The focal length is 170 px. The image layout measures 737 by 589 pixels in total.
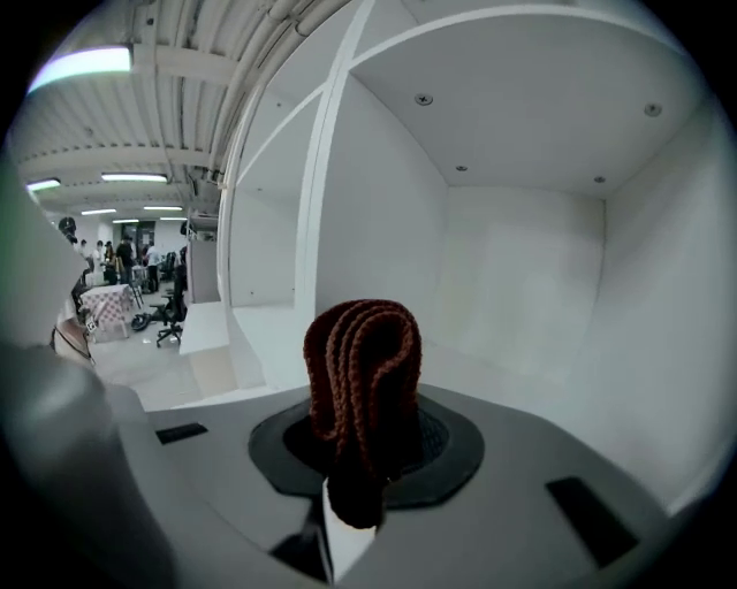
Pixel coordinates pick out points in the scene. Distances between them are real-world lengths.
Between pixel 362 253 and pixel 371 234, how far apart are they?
19 millimetres

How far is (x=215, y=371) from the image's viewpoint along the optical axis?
3.224 feet

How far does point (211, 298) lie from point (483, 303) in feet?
11.118

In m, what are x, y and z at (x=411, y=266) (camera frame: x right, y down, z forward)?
(0.048, -0.030, 0.202)

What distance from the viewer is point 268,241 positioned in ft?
1.440

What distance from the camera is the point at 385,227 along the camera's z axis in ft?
0.491

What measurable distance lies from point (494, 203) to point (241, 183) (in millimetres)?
522

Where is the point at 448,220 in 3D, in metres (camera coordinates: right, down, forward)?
(0.130, -0.120, 0.265)

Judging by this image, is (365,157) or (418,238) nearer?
(365,157)

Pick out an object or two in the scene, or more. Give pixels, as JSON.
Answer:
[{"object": "folded rust-brown knitted cloth", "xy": [359, 374]}]

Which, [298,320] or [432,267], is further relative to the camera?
[432,267]

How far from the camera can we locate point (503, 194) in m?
0.207

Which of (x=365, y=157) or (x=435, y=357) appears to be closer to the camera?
(x=365, y=157)

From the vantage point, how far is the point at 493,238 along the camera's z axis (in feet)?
0.746

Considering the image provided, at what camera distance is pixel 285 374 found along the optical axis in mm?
200

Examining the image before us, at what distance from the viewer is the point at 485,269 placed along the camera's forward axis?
24.0 centimetres

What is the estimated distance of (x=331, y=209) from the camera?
4.17 inches

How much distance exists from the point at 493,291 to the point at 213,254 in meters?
3.361
